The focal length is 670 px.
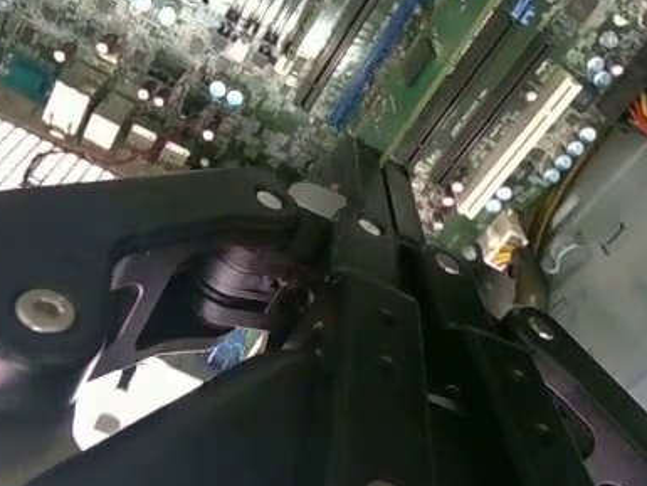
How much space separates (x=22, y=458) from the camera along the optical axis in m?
0.07

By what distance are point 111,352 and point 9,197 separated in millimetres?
26

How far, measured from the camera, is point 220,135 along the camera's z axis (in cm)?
34.3

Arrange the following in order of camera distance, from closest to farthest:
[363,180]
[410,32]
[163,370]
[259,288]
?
[259,288] < [363,180] < [163,370] < [410,32]

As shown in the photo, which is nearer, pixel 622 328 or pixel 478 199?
pixel 622 328

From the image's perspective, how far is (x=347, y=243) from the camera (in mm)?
119

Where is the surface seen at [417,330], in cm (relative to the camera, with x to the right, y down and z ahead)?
(1.4, 1.3, 9.7)

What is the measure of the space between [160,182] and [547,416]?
67 mm

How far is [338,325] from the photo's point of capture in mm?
91

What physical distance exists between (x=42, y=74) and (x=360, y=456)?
30.8 centimetres

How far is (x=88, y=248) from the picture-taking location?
8.6 centimetres

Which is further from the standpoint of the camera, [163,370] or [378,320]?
[163,370]

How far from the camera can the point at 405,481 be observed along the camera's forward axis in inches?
2.77

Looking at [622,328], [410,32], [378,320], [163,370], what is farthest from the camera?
[410,32]

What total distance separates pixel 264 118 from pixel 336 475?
285 mm

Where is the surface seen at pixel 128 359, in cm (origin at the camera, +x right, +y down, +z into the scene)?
(-2.9, 1.7, 10.0)

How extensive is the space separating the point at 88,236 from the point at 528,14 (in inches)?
10.07

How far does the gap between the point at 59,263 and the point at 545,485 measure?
0.06m

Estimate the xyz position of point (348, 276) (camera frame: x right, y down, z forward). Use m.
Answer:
(0.004, 0.005, 0.102)

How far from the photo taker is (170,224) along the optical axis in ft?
0.32

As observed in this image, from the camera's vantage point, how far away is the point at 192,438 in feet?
0.23

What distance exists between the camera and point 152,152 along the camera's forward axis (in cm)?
33.2

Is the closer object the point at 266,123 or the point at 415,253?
the point at 415,253
